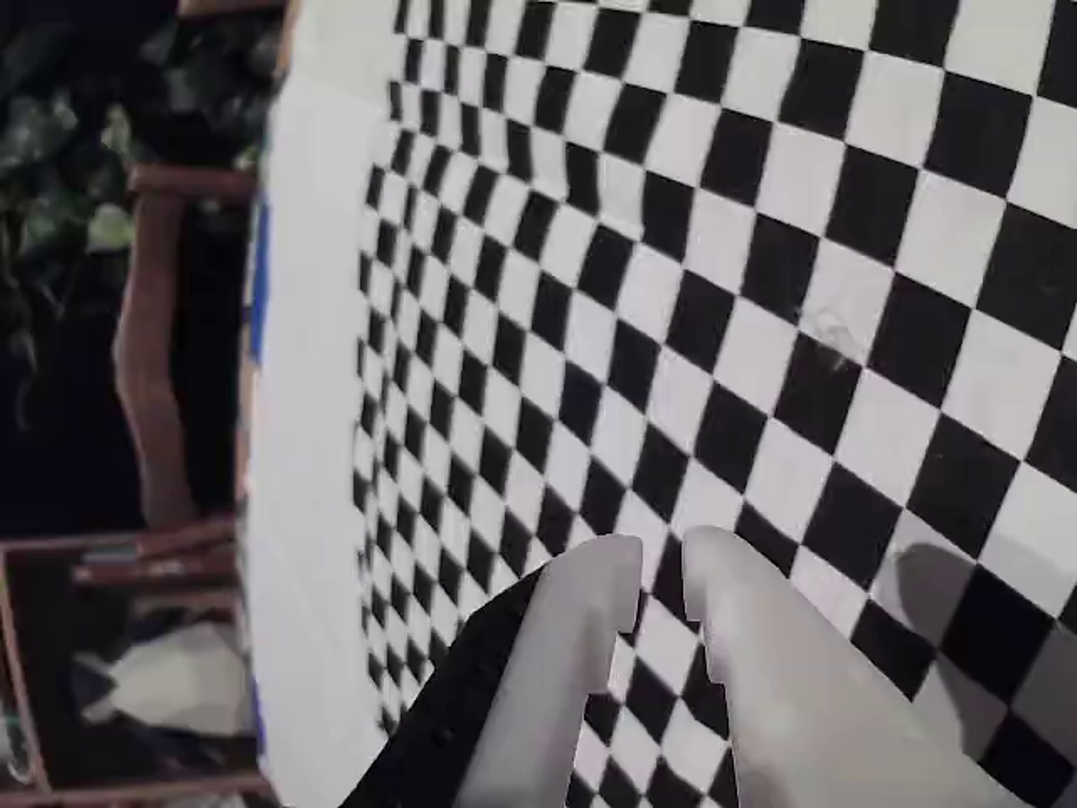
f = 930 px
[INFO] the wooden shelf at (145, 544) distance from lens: 75.1cm
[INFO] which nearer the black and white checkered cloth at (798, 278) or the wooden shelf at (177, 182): the black and white checkered cloth
